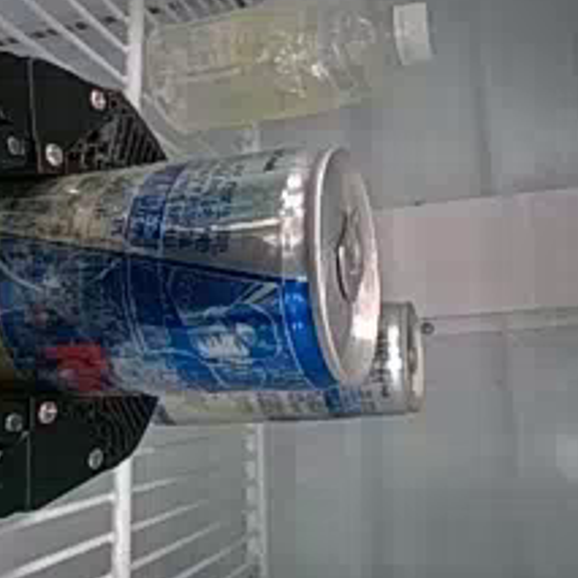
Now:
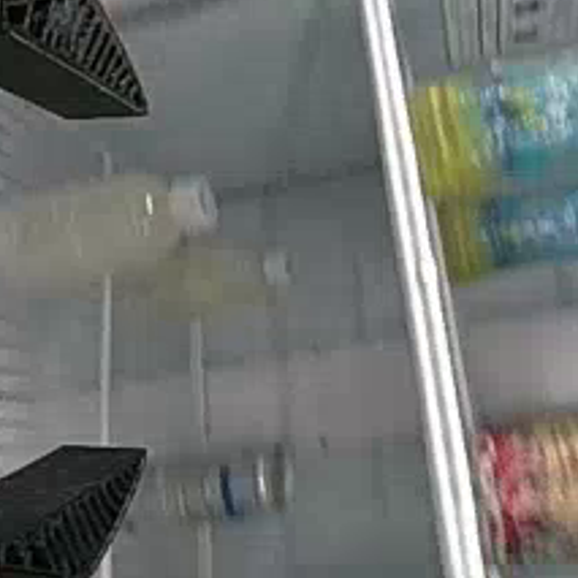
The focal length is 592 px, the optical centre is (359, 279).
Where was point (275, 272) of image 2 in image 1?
[411, 40]
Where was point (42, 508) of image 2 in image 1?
on the gripper
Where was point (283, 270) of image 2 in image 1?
[425, 39]
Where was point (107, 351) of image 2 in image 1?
hidden
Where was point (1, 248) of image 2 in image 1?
out of view
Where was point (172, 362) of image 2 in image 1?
hidden
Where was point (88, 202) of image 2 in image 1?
out of view
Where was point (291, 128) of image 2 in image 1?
out of view
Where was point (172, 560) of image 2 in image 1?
[208, 473]
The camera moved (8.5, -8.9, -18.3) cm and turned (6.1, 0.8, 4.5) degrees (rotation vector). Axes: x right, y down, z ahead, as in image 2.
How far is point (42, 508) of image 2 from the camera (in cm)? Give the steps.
Match in image 1: it moves with the camera, so can't triangulate
Depth by eye: about 13.4 cm
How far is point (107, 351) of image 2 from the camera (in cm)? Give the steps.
Match in image 1: hidden, so can't triangulate
Depth by eye: about 48.4 cm
